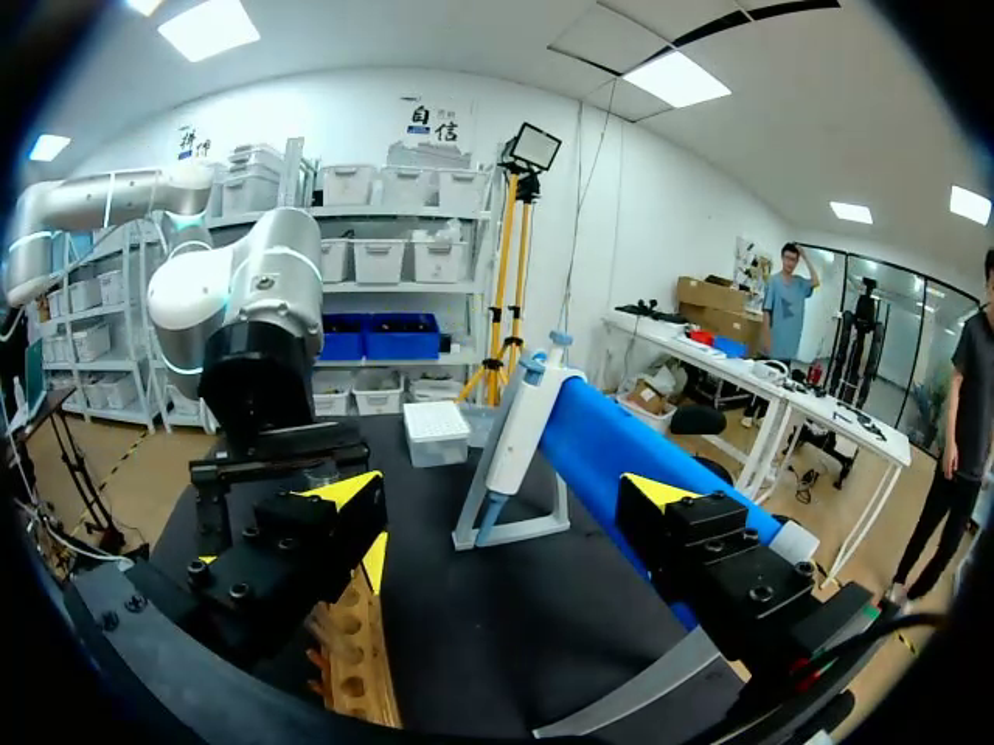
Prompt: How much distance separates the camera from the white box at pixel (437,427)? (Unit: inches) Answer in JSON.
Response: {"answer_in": 21.9}

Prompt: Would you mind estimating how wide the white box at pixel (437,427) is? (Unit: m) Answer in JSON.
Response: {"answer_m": 0.106}

